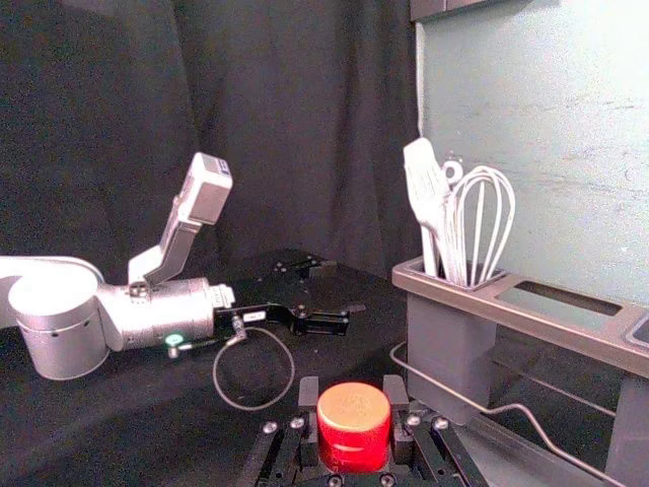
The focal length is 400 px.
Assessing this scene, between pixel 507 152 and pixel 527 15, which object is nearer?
pixel 527 15

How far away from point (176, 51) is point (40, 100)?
9.07 inches

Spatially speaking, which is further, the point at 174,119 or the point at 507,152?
the point at 507,152

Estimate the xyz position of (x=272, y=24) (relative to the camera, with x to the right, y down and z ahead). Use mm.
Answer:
(-98, -421, 760)

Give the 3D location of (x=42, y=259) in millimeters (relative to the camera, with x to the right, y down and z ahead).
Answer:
(-242, 13, 341)

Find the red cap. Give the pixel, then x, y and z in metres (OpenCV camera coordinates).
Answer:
[354, 424], at (0.010, 0.059, 0.131)

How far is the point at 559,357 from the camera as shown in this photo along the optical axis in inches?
18.63

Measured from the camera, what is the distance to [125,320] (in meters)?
0.330

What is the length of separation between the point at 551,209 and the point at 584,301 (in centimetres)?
56.8

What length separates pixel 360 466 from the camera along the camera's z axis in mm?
134

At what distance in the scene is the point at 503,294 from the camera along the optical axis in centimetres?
27.6

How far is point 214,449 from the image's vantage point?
0.363 meters

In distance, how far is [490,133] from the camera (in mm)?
813

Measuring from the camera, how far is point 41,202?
66.1 centimetres

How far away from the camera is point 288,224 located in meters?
0.904

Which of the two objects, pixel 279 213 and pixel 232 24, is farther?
pixel 279 213

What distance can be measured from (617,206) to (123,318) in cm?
76.8

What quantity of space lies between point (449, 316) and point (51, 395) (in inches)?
17.58
